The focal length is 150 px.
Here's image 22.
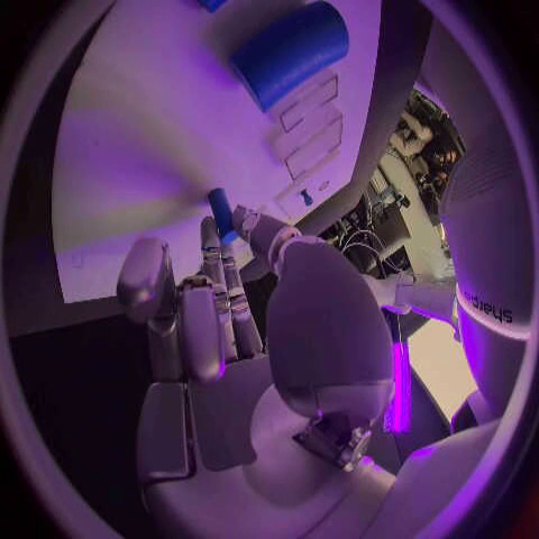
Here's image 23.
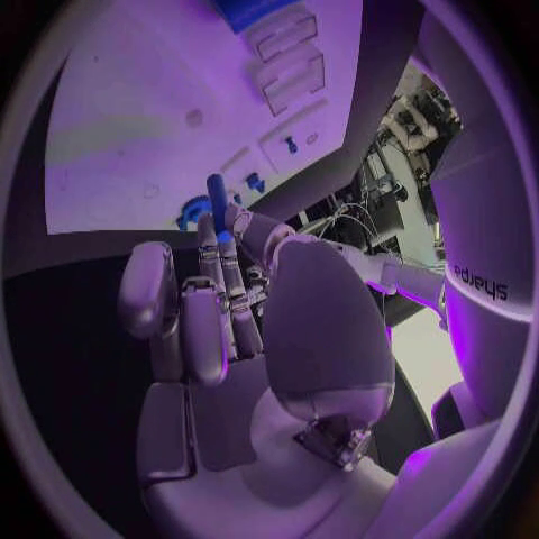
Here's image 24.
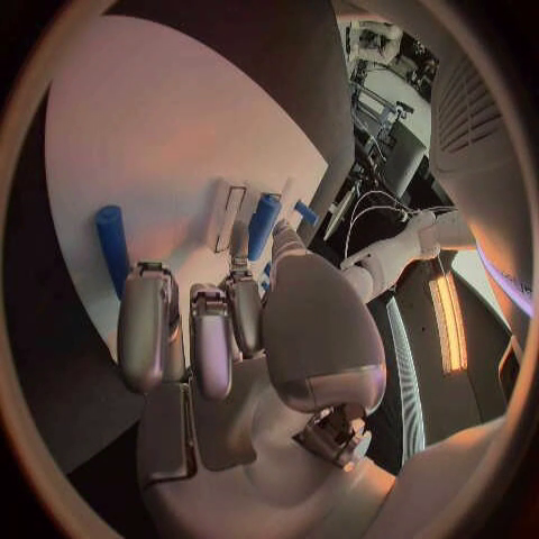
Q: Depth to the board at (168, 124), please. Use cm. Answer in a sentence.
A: It's about 5.8 centimetres away.
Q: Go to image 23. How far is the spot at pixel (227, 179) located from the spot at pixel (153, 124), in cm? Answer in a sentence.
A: That's roughly 14.6 centimetres.
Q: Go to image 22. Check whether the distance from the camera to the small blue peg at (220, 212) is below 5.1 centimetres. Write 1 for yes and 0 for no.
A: 0
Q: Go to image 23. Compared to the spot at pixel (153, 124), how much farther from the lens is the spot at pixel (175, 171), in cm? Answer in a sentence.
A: The spot at pixel (175, 171) is 6.9 centimetres farther back.
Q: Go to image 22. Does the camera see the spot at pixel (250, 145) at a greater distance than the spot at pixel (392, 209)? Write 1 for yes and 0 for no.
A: 0
